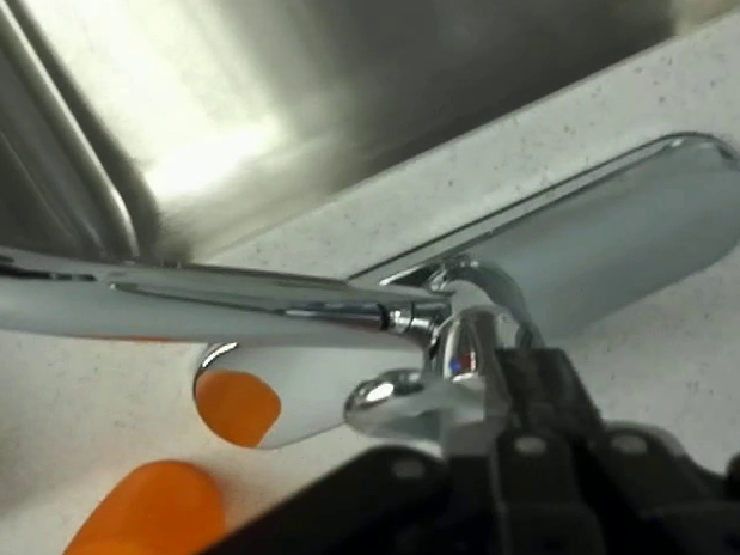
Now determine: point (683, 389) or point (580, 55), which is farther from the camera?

point (580, 55)

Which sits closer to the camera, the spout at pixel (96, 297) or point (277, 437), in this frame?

spout at pixel (96, 297)

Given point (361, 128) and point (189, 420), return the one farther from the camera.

point (361, 128)

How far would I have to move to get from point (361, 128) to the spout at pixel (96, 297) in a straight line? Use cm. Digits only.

28.0

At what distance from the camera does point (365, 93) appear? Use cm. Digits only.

49.9

